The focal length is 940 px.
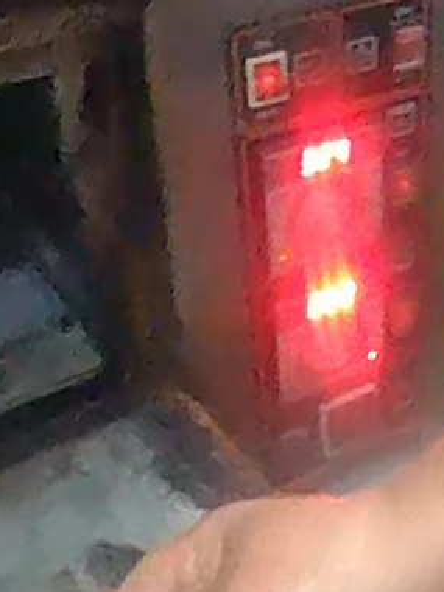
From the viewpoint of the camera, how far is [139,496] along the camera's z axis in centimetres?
57.0

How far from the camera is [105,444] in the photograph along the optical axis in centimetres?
62.0

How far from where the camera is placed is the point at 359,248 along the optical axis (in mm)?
653

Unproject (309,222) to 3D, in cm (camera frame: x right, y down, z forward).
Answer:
(5.9, -5.0, 62.8)

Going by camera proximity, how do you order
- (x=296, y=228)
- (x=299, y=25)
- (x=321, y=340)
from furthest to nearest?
(x=321, y=340) → (x=296, y=228) → (x=299, y=25)

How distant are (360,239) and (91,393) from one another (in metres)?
0.212

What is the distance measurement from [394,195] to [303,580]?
0.375m

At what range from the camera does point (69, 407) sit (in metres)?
0.653

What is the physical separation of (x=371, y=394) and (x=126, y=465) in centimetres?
22.7

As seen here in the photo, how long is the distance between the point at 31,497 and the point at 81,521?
4.1 centimetres

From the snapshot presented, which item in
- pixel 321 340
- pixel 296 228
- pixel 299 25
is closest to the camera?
pixel 299 25

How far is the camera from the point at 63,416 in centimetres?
65.0

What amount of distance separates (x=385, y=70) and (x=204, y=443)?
27.0 cm

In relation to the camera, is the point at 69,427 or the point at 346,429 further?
the point at 346,429

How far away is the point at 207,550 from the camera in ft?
1.152

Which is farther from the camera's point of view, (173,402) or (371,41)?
(173,402)

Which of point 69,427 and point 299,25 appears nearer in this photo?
point 299,25

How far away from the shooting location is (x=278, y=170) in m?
0.594

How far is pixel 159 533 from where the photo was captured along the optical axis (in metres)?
0.547

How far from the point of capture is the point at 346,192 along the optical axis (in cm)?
62.5

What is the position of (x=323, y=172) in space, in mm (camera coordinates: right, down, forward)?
(66, -81, 606)

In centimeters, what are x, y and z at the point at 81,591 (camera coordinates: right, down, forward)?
(-7.1, 15.1, 51.8)

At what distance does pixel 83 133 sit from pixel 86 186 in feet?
0.162
